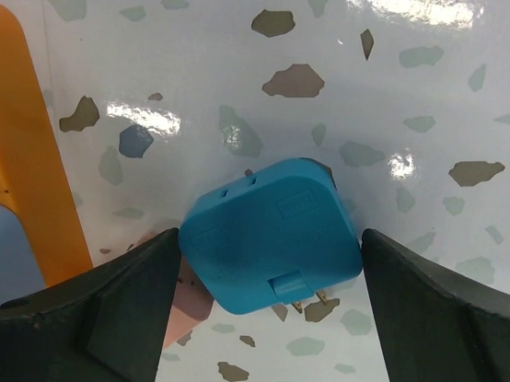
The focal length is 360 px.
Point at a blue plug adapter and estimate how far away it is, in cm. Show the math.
Pixel: (269, 238)
Edges: (195, 272), (343, 208)
Apparent size = √((343 − 195)² + (272 − 208)²) = 161 px
True size ≈ 6.5 cm
Distance = focal length × true size / apparent size = 360 × 6.5 / 161 = 14.5 cm
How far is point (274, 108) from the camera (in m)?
0.131
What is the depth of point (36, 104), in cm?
13.1
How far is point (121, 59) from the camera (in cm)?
12.6
